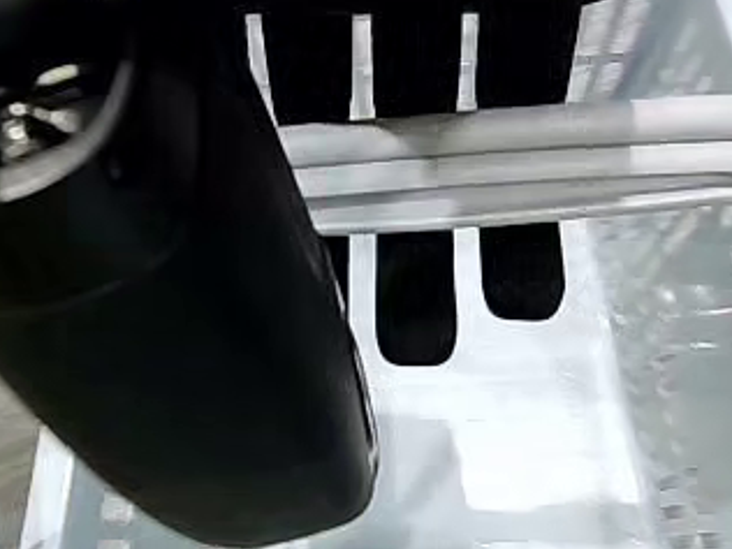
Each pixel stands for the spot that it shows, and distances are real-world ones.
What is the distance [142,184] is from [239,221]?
11mm

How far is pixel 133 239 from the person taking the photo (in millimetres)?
56

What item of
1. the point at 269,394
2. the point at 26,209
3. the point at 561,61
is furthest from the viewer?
the point at 561,61

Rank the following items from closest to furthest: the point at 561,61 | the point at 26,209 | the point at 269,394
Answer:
1. the point at 26,209
2. the point at 269,394
3. the point at 561,61

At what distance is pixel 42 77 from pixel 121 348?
0.024m

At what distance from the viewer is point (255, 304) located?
68 mm

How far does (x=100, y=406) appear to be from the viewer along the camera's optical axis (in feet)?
0.223

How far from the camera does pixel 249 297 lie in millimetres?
67

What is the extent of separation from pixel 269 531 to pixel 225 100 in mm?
63

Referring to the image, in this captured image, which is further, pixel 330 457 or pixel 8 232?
pixel 330 457

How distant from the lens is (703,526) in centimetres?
32.5

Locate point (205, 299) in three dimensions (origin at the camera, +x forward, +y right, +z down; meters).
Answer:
(0.063, -0.014, 0.002)

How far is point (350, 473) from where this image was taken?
0.314 ft

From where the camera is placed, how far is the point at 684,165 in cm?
10.2

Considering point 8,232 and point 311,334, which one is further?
point 311,334

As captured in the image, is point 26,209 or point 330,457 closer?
point 26,209

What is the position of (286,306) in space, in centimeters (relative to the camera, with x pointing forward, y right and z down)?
(7.1, -0.8, 0.3)

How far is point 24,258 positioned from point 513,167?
0.237 feet

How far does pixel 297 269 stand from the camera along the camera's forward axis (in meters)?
0.074

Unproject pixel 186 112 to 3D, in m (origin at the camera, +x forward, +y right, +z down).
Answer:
(0.056, -0.015, -0.013)

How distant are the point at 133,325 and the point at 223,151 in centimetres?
1.7

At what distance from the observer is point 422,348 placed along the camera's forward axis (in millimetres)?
141

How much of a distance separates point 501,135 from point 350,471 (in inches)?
2.07
